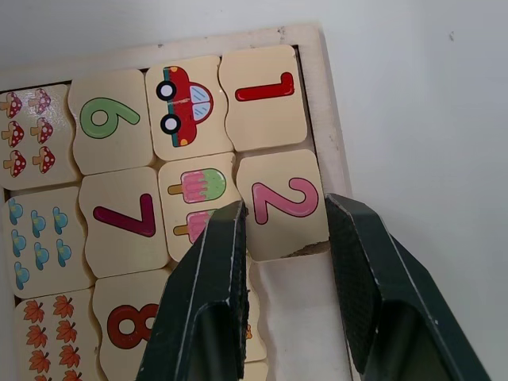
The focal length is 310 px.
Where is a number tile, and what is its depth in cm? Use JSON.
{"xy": [108, 106], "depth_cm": 10.8}
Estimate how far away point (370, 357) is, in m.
0.067
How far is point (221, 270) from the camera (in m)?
0.067
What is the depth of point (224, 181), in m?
0.106
